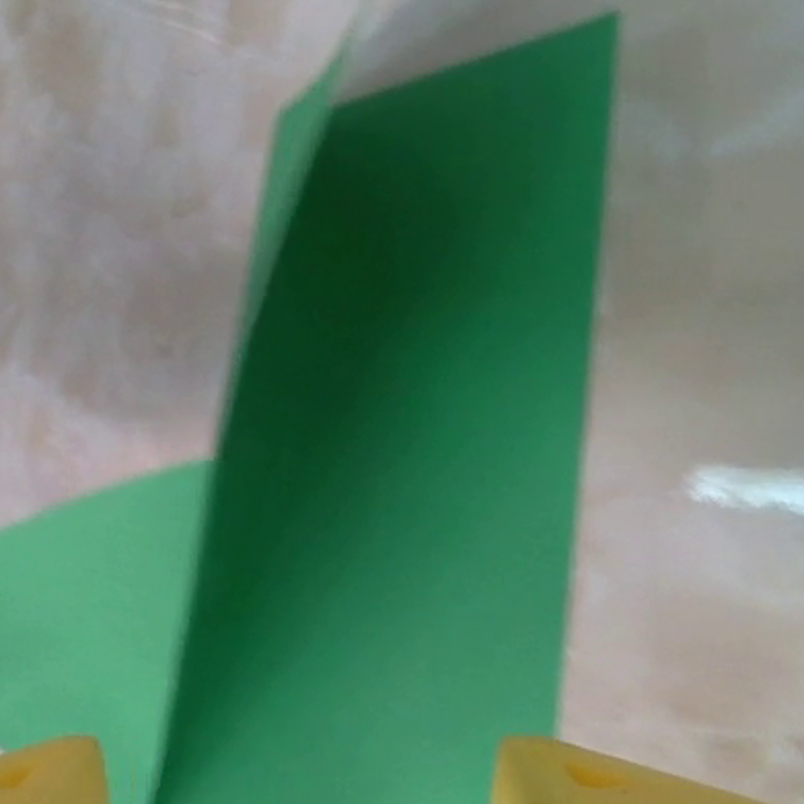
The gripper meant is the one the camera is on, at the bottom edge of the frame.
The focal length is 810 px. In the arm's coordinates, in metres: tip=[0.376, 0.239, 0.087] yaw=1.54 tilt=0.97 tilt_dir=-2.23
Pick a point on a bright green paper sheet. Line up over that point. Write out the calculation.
Bright green paper sheet: at (299, 630)
Where the gripper would land: (632, 681)
Offset right in the picture ≈ -0.084 m
Offset up in the picture ≈ 0.001 m
Picture right, in the arm's axes = (cos(yaw), sin(yaw)) = (cos(1.54), sin(1.54)) = (0.031, 1.000)
Picture up, in the arm's axes = (-sin(yaw), cos(yaw)) = (-1.000, 0.031)
Move = offset right · picture right + offset up · picture up = -0.084 · (0.031, 1.000) + 0.001 · (-1.000, 0.031) = (-0.004, -0.084) m
Goal = tip + move = (0.376, 0.239) + (-0.004, -0.084) = (0.372, 0.155) m
Length of the move = √((-0.004)² + (-0.084)²) = 0.084 m
Lined up to begin with (within 0.02 m)? 0.084 ≥ 0.02, so no
